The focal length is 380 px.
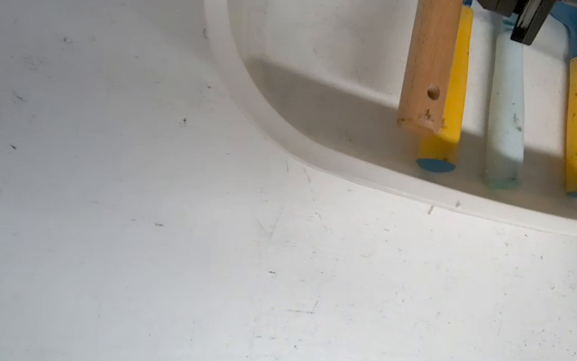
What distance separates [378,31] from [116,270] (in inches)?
7.69

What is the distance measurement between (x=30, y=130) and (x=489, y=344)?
29.6cm

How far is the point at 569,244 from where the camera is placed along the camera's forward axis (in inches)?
10.49

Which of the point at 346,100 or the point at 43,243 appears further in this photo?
the point at 346,100

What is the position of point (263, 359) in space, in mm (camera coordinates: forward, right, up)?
(221, -13, -95)

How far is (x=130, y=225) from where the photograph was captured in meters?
0.21

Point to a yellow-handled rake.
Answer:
[449, 129]

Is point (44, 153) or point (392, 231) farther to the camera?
point (392, 231)

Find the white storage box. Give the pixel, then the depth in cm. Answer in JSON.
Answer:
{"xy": [231, 60], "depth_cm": 14.6}

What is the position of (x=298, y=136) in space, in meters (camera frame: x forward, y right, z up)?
(0.147, 0.005, 0.015)

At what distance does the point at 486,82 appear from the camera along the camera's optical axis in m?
0.26

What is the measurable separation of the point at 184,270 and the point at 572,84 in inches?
11.80

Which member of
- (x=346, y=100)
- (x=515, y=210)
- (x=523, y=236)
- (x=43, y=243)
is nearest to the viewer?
(x=515, y=210)

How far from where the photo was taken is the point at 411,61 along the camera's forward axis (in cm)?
18.6

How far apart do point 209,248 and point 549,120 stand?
0.26 meters

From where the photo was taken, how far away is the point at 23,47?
21.1 cm

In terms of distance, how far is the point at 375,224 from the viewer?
23.7cm

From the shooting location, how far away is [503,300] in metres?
0.25

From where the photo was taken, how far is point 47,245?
20.8cm
